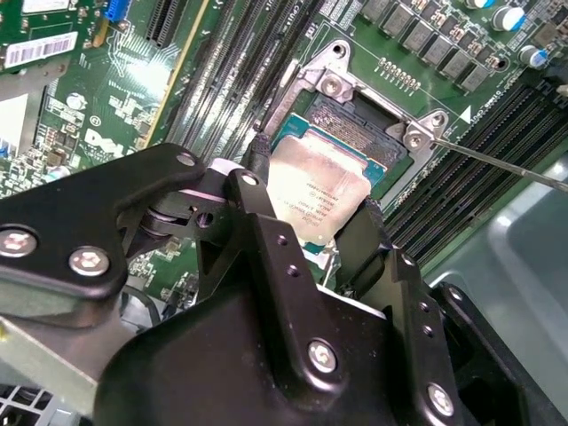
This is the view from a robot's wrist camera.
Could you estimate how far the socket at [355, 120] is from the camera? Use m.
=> 0.162 metres
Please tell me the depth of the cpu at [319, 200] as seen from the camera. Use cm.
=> 14.6 centimetres
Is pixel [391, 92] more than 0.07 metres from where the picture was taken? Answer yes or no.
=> yes
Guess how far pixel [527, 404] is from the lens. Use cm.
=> 7.9 centimetres
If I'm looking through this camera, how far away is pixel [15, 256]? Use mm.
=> 55 millimetres
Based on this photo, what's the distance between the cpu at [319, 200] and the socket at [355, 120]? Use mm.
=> 44 millimetres
